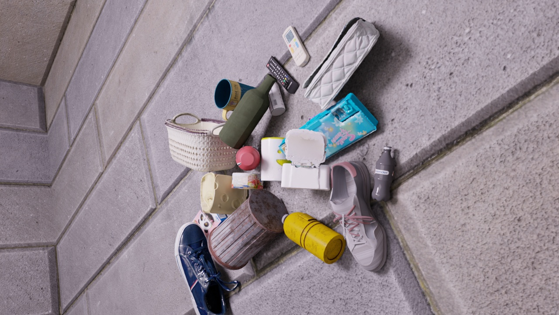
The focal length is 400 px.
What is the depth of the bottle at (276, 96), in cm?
106.9
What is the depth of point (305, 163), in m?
0.814
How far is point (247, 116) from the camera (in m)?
1.000
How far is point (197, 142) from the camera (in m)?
1.116
